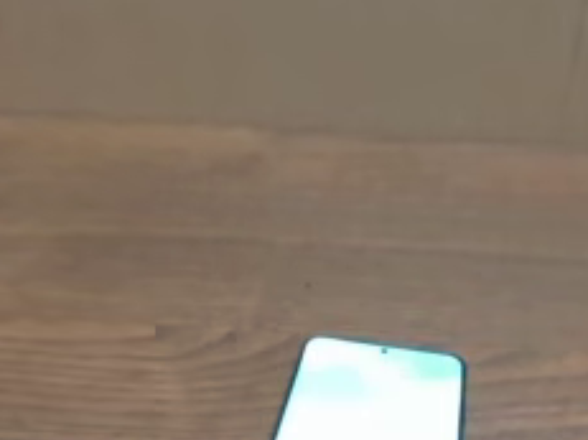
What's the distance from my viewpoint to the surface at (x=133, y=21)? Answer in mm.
589 millimetres
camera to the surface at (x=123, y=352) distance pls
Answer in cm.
38.6 centimetres
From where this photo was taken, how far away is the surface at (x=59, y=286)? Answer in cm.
43.1 centimetres
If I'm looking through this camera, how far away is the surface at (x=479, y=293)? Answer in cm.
43.8 centimetres
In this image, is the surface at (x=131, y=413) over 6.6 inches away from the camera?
yes
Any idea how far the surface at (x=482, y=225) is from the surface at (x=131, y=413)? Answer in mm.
252 millimetres
